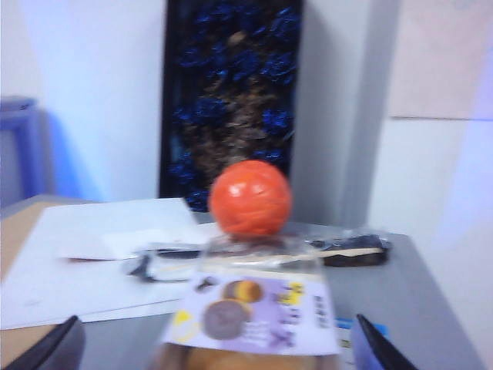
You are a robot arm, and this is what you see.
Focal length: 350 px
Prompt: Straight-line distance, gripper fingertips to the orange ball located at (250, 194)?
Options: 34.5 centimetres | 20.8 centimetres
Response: 20.8 centimetres

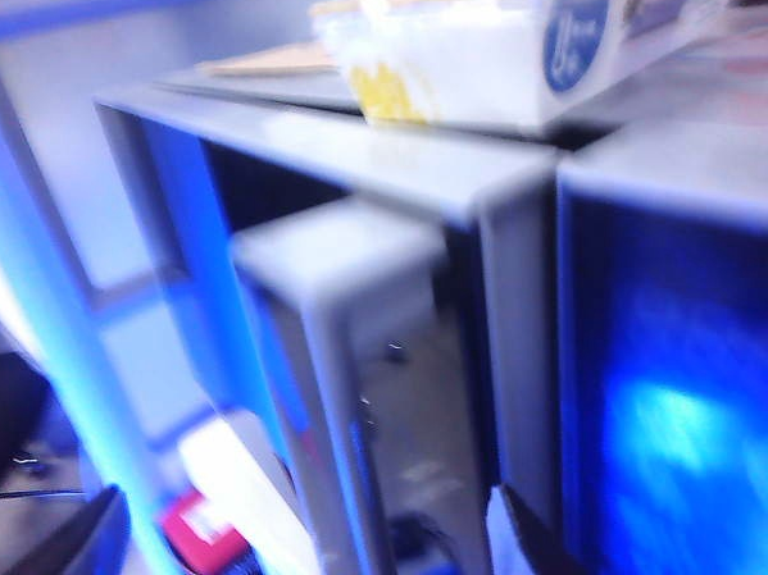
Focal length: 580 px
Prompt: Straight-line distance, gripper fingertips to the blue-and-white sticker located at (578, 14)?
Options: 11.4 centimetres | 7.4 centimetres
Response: 11.4 centimetres

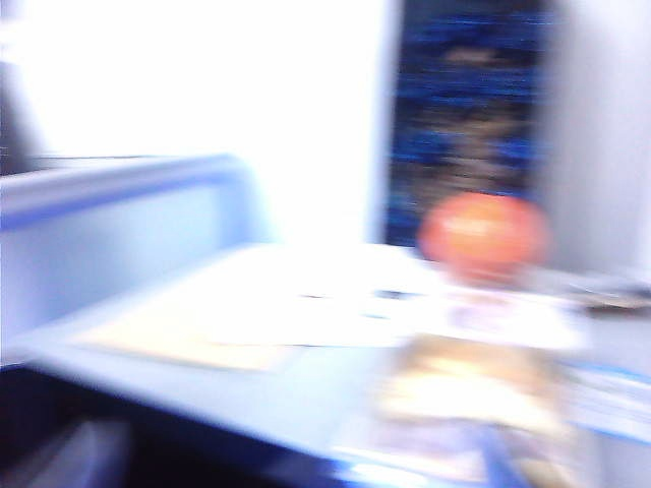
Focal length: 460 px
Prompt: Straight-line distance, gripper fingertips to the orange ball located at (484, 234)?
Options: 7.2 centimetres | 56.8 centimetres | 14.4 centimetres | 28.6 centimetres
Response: 28.6 centimetres

